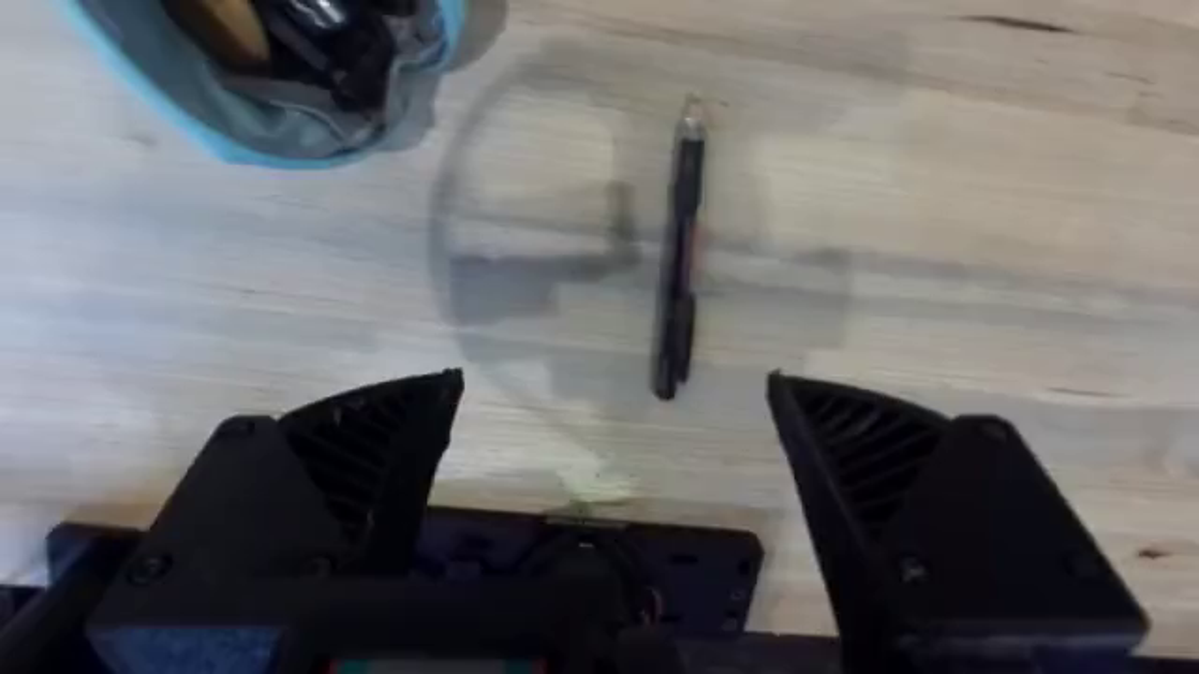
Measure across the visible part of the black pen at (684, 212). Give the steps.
True size ≈ 14.4 cm
Endpoints: (667, 400), (695, 100)
Apparent size = sqrt((695 - 667)^2 + (400 - 100)^2) = 301 px
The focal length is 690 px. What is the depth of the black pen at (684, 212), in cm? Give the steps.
Depth = focal length * true size / apparent size = 690 * 14.4 / 301 = 33.0 cm
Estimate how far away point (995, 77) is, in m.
0.317
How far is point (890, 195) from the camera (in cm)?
33.1
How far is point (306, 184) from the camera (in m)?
0.306
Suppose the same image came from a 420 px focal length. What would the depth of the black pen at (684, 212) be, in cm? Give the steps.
Depth = focal length * true size / apparent size = 420 * 14.4 / 301 = 20.1 cm
